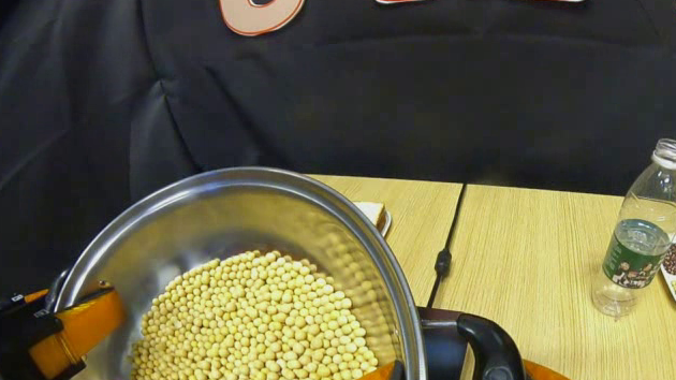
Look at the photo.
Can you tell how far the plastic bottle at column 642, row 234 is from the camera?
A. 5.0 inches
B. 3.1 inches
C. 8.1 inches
C
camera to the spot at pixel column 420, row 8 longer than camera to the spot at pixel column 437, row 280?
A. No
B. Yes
B
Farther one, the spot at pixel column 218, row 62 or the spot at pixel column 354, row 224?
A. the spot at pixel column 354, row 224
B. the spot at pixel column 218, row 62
B
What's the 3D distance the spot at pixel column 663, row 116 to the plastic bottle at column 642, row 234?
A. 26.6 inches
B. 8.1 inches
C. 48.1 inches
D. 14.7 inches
D
